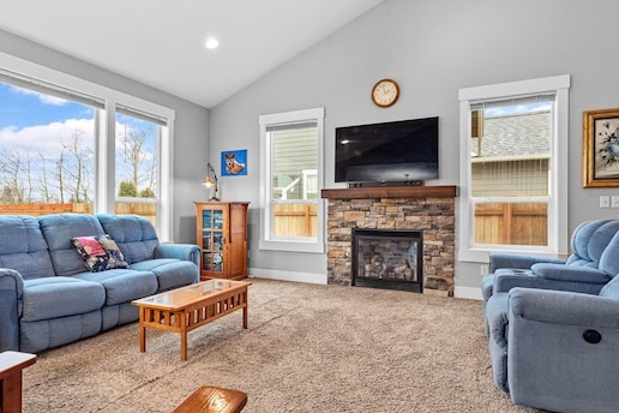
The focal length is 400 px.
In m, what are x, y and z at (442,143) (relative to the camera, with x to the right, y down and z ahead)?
(1.50, -0.71, 4.59)

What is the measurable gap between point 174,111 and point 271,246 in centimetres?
228

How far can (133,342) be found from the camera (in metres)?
2.78

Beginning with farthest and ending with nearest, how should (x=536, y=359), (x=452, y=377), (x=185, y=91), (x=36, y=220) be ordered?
1. (x=185, y=91)
2. (x=36, y=220)
3. (x=452, y=377)
4. (x=536, y=359)

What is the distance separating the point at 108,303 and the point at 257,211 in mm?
2860

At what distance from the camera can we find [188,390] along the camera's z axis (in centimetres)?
205

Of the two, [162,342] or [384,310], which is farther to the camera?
[384,310]

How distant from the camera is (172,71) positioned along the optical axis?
4862mm

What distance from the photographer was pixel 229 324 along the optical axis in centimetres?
323

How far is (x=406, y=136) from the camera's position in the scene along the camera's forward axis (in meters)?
4.71

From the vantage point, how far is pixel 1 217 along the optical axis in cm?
311

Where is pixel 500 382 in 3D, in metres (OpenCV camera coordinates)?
(0.98, 0.90, 2.05)

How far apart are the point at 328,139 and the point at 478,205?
1.98 meters

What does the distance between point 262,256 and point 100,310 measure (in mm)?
2846

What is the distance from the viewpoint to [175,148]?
5395 millimetres

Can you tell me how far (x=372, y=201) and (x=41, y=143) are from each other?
3.62 m

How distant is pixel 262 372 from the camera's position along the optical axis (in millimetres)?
2291

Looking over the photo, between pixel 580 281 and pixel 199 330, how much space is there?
105 inches

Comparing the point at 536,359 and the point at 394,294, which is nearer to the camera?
the point at 536,359

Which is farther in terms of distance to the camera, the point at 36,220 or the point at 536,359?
the point at 36,220

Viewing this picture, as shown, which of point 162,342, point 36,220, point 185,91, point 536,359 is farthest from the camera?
point 185,91

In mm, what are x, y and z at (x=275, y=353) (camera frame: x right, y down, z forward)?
(-229, 976, 2605)

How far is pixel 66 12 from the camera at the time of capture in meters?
3.47
